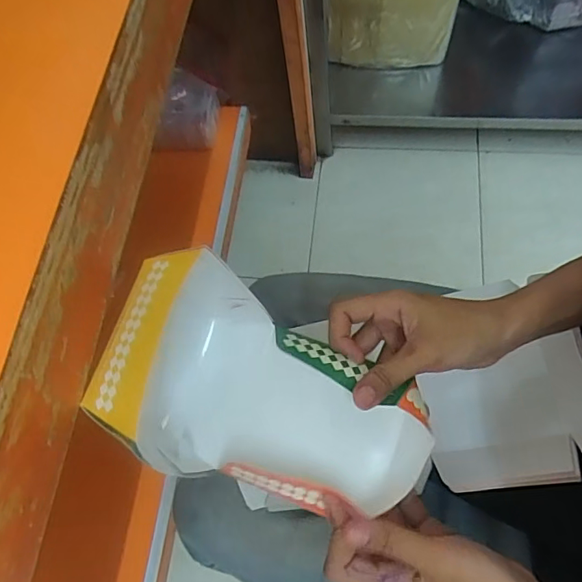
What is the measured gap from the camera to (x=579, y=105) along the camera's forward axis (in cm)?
118.8

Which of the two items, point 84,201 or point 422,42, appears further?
point 422,42

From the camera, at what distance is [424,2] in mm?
1004

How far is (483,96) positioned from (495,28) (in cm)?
14.7

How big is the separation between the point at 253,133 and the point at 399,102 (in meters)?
0.371

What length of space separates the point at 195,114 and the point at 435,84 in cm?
58.3

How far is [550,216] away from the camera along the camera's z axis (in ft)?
3.627

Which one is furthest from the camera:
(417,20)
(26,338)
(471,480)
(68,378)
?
(417,20)

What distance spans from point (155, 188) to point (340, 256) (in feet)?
1.462

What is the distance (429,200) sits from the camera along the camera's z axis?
46.09 inches

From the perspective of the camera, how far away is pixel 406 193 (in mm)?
1186

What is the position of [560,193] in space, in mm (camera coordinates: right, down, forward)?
(620, -224, 1121)

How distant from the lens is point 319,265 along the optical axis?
3.760 ft

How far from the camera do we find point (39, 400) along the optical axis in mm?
230

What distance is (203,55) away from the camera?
96.4cm

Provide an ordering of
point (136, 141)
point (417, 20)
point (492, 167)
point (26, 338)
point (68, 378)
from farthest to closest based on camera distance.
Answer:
1. point (492, 167)
2. point (417, 20)
3. point (136, 141)
4. point (68, 378)
5. point (26, 338)

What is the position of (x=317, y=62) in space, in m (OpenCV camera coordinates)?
(0.060, -0.524, 1.115)

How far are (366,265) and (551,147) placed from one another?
0.519m

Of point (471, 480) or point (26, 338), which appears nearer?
point (26, 338)

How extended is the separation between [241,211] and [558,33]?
82.6 cm

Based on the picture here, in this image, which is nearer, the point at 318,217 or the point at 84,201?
the point at 84,201

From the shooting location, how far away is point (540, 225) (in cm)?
110.2

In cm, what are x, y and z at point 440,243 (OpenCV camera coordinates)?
(34.6, -10.9, 112.5)
